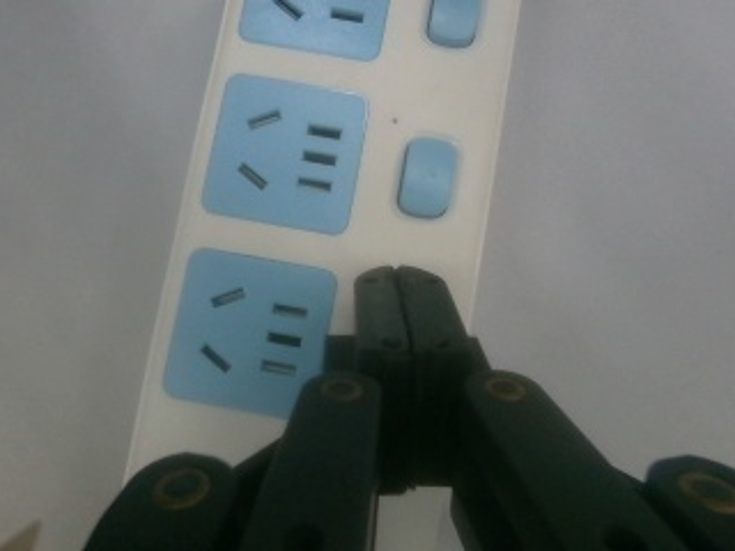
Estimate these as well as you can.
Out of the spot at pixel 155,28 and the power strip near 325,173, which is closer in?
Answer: The nearer one is the power strip near 325,173.
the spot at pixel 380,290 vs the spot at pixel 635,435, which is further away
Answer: Looks like the spot at pixel 635,435.
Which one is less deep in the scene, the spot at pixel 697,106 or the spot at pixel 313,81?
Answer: the spot at pixel 313,81
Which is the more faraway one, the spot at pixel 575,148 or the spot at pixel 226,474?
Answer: The spot at pixel 575,148 is farther.
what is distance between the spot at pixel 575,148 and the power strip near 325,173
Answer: 79 mm
